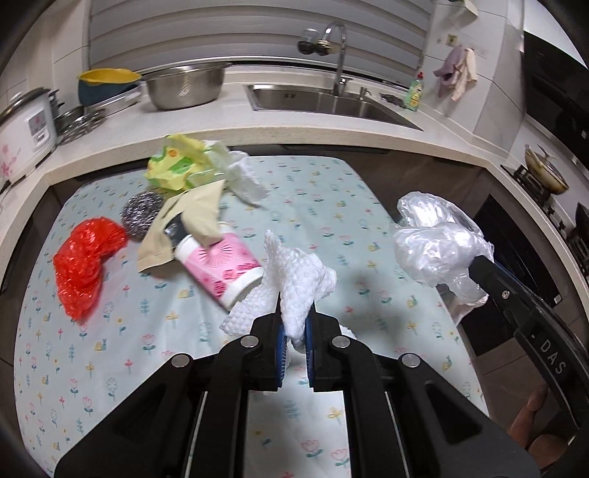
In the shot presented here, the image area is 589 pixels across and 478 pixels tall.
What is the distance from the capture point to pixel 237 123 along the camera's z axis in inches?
16.39

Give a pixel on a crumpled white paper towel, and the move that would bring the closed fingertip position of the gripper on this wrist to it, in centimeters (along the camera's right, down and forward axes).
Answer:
(298, 279), offset (0.2, -1.5, -2.1)

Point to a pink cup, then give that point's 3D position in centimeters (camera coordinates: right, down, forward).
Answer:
[220, 265], at (-7.3, 2.6, 21.4)

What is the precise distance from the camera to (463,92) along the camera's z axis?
66.1 cm

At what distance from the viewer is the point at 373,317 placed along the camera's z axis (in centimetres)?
23.9

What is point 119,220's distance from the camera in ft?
0.969

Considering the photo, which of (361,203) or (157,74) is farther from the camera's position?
(157,74)

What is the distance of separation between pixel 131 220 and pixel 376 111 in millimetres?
944

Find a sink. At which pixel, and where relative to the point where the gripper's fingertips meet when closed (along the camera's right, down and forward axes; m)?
(324, 103), offset (0.124, -0.614, 0.707)

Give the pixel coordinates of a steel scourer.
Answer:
[141, 217]

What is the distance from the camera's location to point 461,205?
34.85 inches

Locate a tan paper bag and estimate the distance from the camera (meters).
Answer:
(187,220), 0.224 meters

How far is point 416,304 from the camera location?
0.833 feet

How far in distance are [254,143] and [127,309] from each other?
0.380m

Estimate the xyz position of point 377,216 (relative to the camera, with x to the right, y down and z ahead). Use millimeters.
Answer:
(138, -39, 364)

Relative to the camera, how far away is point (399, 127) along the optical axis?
58.4 cm

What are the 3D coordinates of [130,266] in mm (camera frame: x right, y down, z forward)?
(-221, 37, 243)

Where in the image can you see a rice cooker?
(26,128)

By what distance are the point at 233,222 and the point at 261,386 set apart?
27.5cm

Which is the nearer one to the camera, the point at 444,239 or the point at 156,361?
the point at 444,239

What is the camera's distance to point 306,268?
0.115 m

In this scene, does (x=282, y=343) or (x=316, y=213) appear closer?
(x=282, y=343)

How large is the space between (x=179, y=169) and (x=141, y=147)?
0.141 meters
